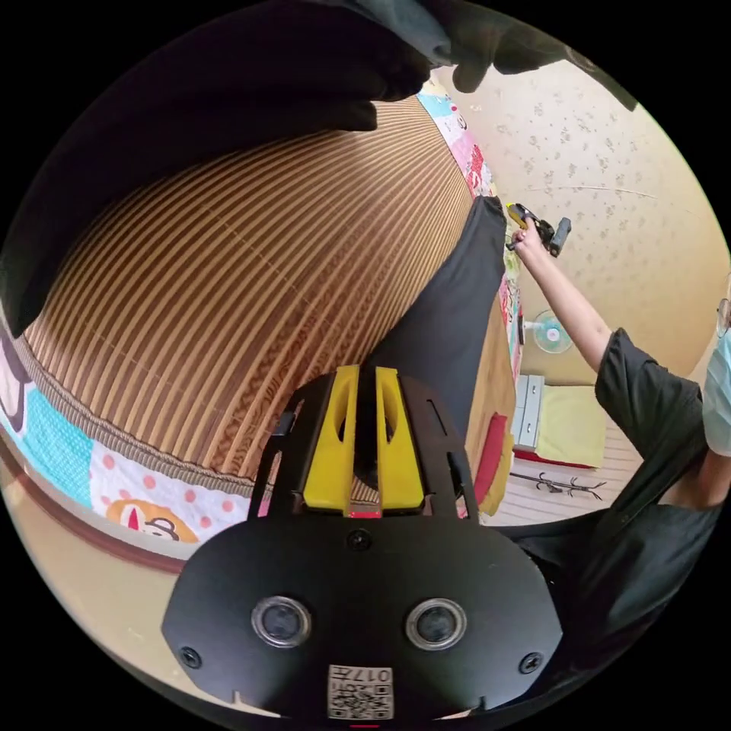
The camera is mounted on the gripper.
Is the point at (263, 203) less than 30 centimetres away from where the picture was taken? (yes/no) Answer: yes
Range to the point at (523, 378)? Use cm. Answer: 269.6 centimetres
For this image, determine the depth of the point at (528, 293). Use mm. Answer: 1722 millimetres
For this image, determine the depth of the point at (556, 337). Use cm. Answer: 152.3 centimetres
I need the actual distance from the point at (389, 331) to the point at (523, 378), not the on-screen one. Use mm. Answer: 3264 millimetres
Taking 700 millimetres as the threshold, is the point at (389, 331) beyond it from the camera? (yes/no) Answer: no
